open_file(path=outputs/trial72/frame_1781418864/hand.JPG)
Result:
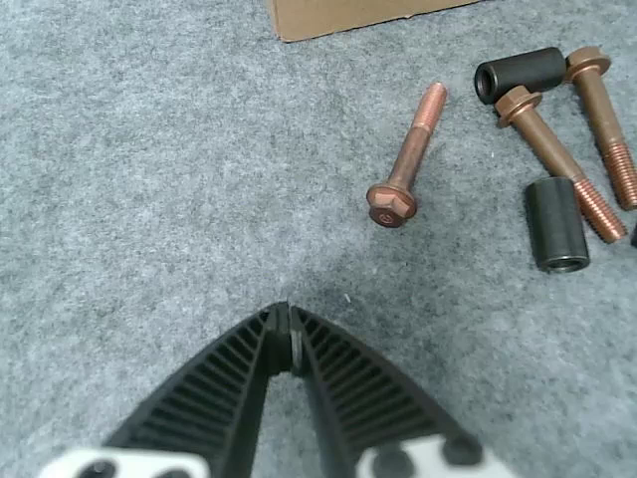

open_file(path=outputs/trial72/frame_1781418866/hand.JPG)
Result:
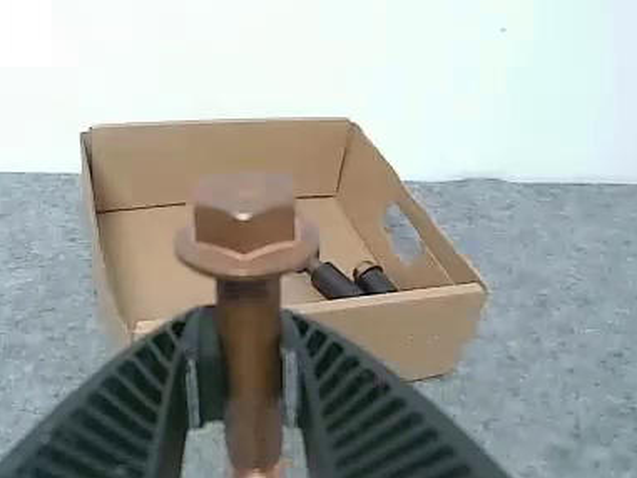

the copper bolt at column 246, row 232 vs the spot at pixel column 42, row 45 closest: the copper bolt at column 246, row 232
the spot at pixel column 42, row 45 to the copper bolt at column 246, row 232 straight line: 17 in
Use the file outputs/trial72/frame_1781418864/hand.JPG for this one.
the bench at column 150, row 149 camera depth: 6 in
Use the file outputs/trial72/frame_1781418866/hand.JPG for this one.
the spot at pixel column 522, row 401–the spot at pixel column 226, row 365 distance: 13 in
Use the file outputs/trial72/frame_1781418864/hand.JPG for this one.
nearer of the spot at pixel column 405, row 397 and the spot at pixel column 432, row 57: the spot at pixel column 405, row 397
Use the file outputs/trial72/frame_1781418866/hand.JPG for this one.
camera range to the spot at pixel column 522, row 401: 16 in
